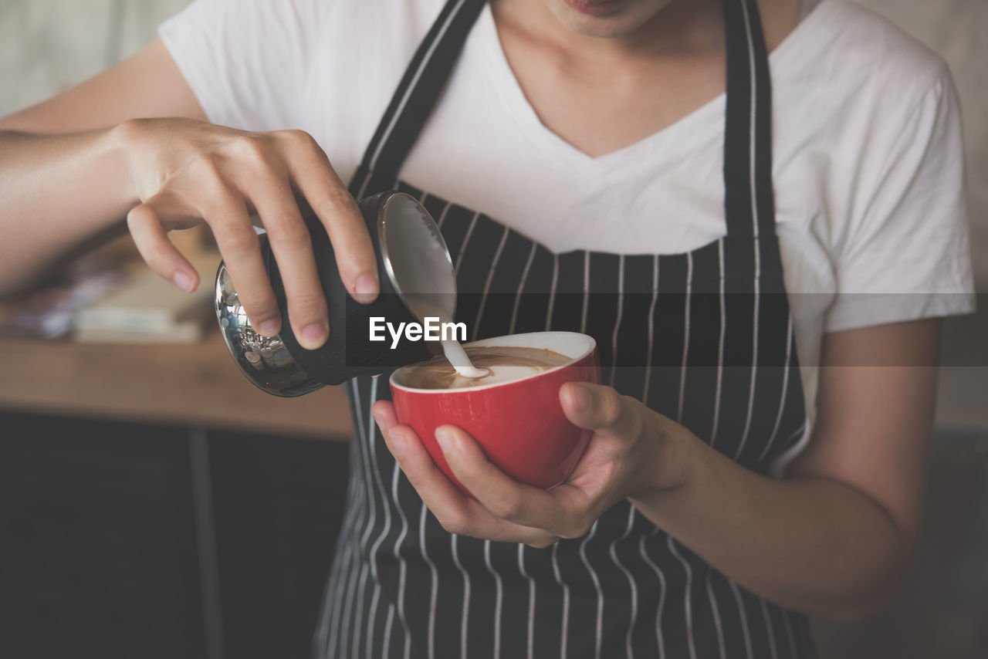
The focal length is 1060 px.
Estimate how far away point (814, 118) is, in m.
0.679
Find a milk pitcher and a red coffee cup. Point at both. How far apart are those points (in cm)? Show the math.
Milk pitcher: pixel (348, 317), depth ≈ 48.6 cm
Red coffee cup: pixel (511, 411), depth ≈ 49.6 cm
Gap in the image plane ≈ 8.7 cm
Depth gap = 49.6 - 48.6 = 1.0 cm
Distance = sqrt(gap in the image plane^2 + depth gap^2) = sqrt(8.7^2 + 1.0^2) = 8.8 cm
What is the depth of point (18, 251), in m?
0.613
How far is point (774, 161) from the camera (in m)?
0.679
